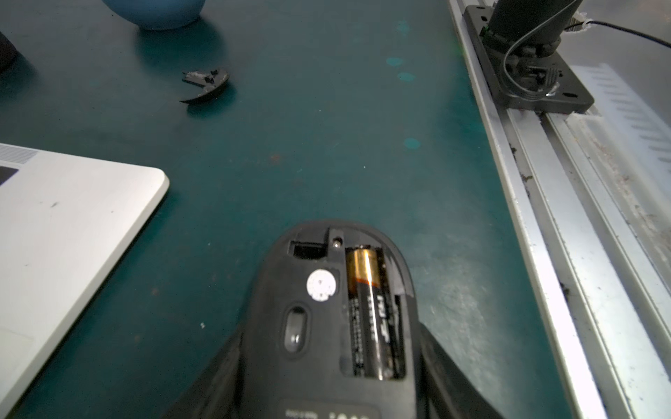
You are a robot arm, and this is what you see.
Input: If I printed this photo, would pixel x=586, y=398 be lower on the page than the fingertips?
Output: Yep
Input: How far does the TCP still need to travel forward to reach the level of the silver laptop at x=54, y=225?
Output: 3.9 centimetres
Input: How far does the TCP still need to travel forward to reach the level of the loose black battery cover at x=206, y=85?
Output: 16.3 centimetres
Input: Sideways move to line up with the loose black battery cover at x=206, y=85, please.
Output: Left by 10.9 centimetres
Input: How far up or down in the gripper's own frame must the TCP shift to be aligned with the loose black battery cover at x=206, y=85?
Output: Up by 8.2 centimetres
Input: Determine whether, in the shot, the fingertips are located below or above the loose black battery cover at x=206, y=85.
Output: Below
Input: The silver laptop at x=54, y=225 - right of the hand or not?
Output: Nope
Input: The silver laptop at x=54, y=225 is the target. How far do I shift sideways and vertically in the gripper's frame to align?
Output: Left by 14.1 centimetres, up by 2.5 centimetres
